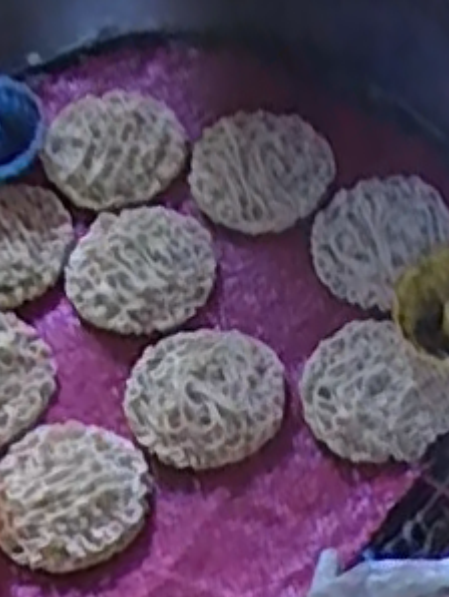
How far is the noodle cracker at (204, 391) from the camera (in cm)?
59.3
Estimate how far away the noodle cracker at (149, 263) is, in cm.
63.0
